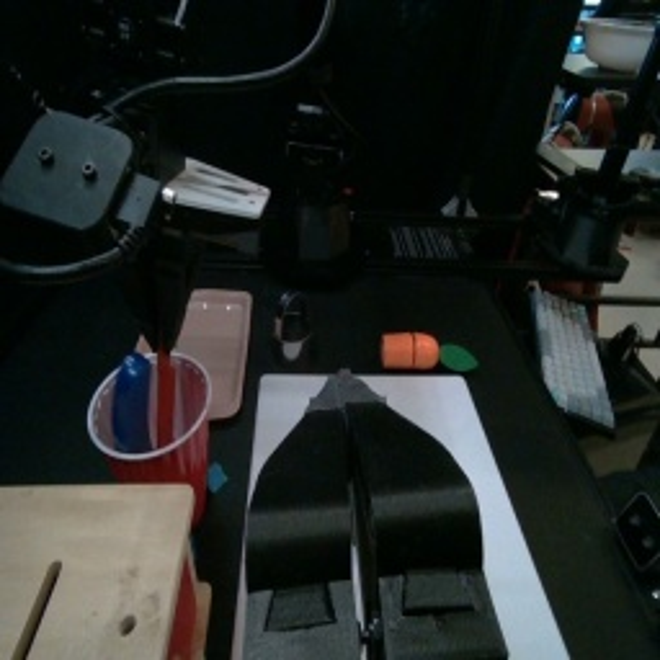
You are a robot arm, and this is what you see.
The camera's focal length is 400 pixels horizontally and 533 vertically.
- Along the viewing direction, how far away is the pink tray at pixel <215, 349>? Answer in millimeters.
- ~563 mm
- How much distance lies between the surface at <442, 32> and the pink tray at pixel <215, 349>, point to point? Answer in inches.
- ~23.0 in
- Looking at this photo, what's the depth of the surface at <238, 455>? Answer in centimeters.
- ~44.8 cm
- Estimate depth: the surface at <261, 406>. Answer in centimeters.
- ~49.5 cm
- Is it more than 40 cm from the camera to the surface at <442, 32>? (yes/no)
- Yes
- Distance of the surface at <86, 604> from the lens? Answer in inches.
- ~8.8 in
